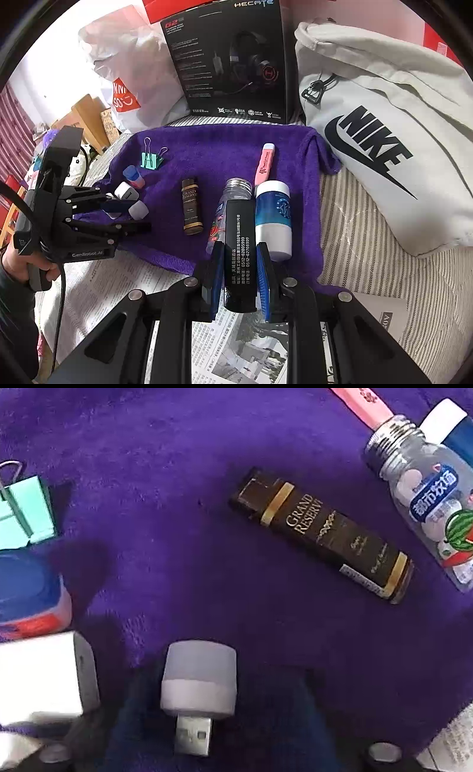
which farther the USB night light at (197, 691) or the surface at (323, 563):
the surface at (323, 563)
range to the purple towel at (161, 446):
173 mm
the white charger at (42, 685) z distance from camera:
99 mm
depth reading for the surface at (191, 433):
178 mm
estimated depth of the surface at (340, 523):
151 mm
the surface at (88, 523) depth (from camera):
151 mm
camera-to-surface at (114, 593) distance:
140 mm
